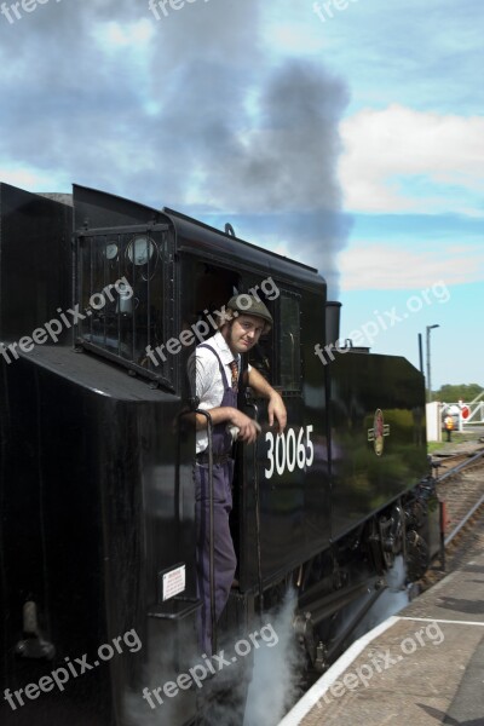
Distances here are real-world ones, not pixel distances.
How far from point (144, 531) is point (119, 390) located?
1.61 ft

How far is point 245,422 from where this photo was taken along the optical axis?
11.3 ft

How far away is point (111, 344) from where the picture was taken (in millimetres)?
3166

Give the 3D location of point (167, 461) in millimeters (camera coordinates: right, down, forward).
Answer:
(-272, 361, 3031)

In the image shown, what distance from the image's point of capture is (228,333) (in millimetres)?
3646

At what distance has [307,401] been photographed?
471 cm

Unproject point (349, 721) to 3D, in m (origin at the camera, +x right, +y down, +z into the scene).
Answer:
(0.51, 1.71, 3.94)

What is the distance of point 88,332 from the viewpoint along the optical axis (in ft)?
10.4

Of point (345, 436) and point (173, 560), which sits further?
point (345, 436)

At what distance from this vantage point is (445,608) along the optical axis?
20.7 ft

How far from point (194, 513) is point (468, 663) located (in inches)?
91.9

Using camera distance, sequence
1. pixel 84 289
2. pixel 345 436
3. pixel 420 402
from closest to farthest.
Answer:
pixel 84 289 → pixel 345 436 → pixel 420 402

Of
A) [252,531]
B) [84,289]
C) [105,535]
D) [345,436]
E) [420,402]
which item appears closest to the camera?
[105,535]

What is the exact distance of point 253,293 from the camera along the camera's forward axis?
154 inches

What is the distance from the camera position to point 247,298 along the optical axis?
3.58m

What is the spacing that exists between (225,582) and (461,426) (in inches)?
944

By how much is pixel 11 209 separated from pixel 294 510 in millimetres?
2360

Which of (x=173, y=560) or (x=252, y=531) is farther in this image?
(x=252, y=531)

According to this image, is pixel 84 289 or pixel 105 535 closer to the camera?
pixel 105 535

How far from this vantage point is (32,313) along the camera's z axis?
290cm

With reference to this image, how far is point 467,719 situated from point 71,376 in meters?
2.59

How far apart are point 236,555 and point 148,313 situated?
136cm

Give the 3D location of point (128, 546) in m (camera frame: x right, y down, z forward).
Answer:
(-0.38, 0.61, 2.76)
